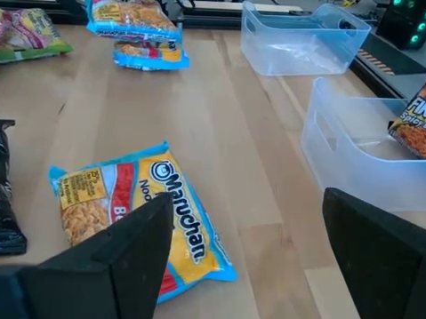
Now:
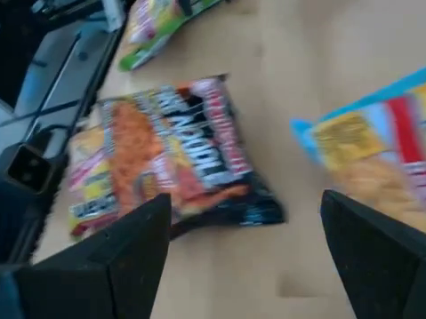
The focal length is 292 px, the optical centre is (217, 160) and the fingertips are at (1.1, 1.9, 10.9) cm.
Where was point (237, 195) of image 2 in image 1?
out of view
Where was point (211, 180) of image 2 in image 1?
out of view
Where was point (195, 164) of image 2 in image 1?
out of view
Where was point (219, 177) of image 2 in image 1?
out of view
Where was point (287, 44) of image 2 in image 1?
[87, 110]
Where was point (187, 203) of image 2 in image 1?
out of view
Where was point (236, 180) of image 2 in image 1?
out of view
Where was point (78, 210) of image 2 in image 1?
out of view
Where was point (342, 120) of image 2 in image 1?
[86, 172]
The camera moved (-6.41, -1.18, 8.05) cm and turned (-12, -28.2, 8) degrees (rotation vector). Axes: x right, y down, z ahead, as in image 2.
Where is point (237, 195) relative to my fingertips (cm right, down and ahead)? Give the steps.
Same point in image 1: out of view, so can't triangulate
Depth by eye ≈ 19.7 cm
Right of the camera = (x − centre x) × depth ÷ focal length = (237 − 217) × 19.7 ÷ 292 = 1.3 cm
Down from the camera = (y − centre y) × depth ÷ focal length = (195 − 160) × 19.7 ÷ 292 = 2.4 cm
Offset = (right, down, depth) − fingertips = (1.3, 2.4, 19.7) − (1.1, 1.9, 10.9) = (0.2, 0.5, 8.8) cm
Is that point where the fingertips would close? no
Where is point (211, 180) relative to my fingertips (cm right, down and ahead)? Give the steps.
Same point in image 1: out of view, so can't triangulate
Depth by eye ≈ 19.6 cm
Right of the camera = (x − centre x) × depth ÷ focal length = (211 − 217) × 19.6 ÷ 292 = -0.4 cm
Down from the camera = (y − centre y) × depth ÷ focal length = (180 − 160) × 19.6 ÷ 292 = 1.3 cm
Offset = (right, down, depth) − fingertips = (-0.4, 1.3, 19.6) − (1.1, 1.9, 10.9) = (-1.5, -0.6, 8.7) cm
Is that point where the fingertips would close? no
